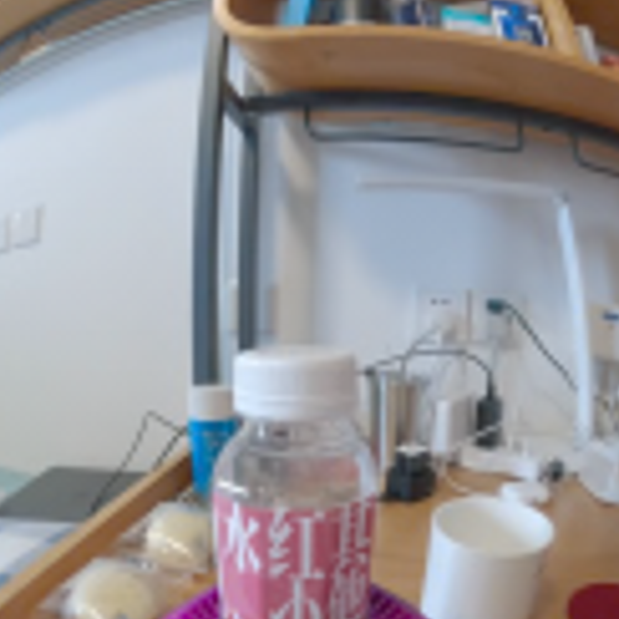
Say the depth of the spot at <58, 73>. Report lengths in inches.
30.5 inches
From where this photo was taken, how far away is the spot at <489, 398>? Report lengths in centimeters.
53.6 centimeters
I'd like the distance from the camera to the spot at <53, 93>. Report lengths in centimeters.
77.4 centimeters
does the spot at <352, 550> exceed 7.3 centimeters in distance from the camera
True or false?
True
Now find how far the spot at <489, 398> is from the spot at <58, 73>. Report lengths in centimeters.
106.4 centimeters
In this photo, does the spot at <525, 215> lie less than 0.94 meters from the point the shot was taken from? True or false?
True
